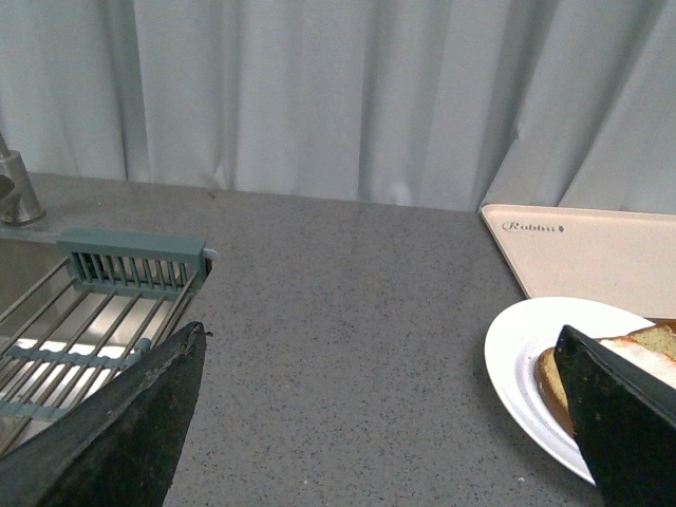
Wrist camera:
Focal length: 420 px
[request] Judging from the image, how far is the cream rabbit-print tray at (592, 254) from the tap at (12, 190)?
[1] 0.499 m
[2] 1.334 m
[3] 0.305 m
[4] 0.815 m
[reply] 4
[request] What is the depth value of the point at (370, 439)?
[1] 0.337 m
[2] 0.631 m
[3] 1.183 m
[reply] 1
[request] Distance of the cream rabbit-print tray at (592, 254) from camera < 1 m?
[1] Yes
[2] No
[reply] 1
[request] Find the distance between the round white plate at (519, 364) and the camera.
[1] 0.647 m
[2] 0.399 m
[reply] 2
